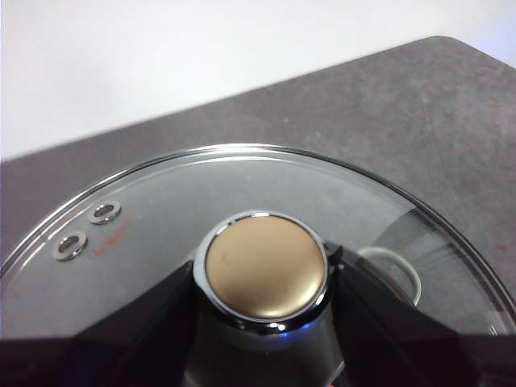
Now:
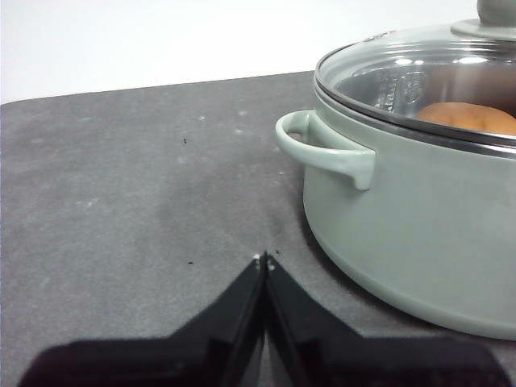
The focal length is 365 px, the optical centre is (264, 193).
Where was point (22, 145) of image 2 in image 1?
out of view
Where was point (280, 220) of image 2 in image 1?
out of view
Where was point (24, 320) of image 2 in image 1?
out of view
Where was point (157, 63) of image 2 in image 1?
out of view
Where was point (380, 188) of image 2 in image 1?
out of view
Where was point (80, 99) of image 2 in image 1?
out of view
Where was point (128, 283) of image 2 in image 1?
out of view
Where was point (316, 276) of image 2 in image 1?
out of view
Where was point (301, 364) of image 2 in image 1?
on the gripper
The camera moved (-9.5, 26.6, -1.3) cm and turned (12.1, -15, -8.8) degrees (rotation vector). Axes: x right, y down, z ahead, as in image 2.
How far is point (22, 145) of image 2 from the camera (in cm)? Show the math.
In image 1: out of view, so can't triangulate
Estimated depth ~ 51.9 cm
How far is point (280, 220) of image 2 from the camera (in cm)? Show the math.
In image 1: out of view, so can't triangulate
Estimated depth ~ 35.0 cm
